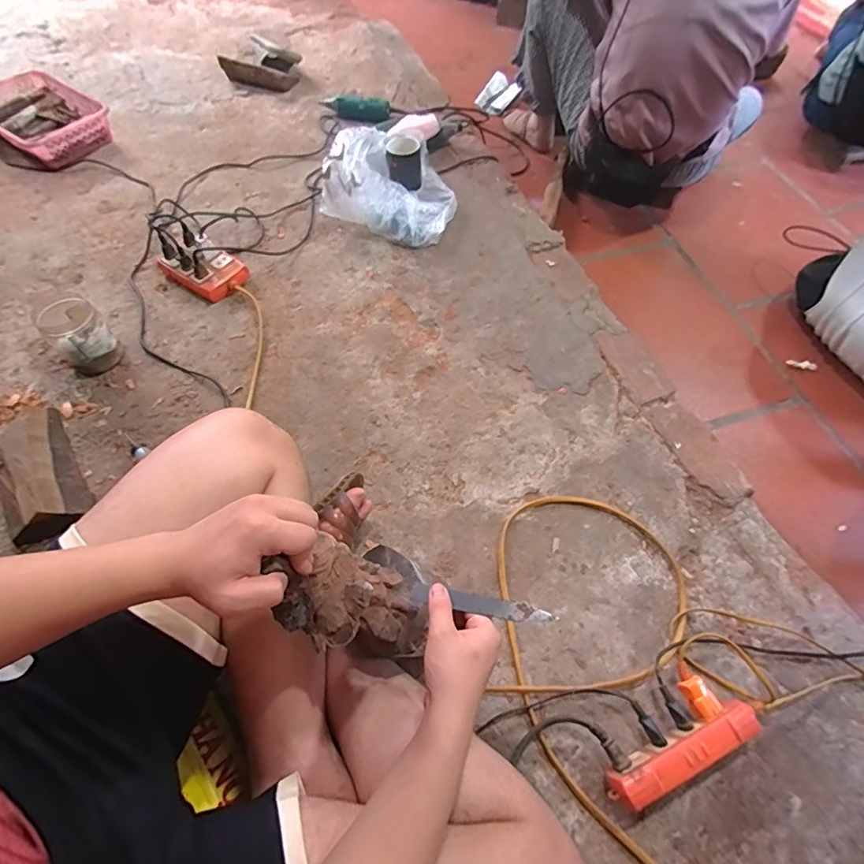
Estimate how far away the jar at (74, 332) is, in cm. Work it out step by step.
Edge pixels: (54, 301), (107, 371)
Actual span ~ 15.8 cm
Span in the image = sqrt((107 - 54)**2 + (371 - 301)**2) = 88 px
Focal length ~ 470 px
Distance from the camera = focal length * actual span / span in the image = 470 * 15.8 / 88 = 84.4 cm
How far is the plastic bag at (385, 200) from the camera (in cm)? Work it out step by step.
Edge pixels: (324, 160), (454, 214)
Actual span ~ 32.6 cm
Span in the image = sqrt((454 - 324)**2 + (214 - 160)**2) = 141 px
Distance from the camera = focal length * actual span / span in the image = 470 * 32.6 / 141 = 108.7 cm
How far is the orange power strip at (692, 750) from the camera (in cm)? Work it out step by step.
Edge pixels: (611, 797), (754, 711)
Actual span ~ 20.7 cm
Span in the image = sqrt((754 - 611)**2 + (797 - 711)**2) = 167 px
Distance from the camera = focal length * actual span / span in the image = 470 * 20.7 / 167 = 58.3 cm
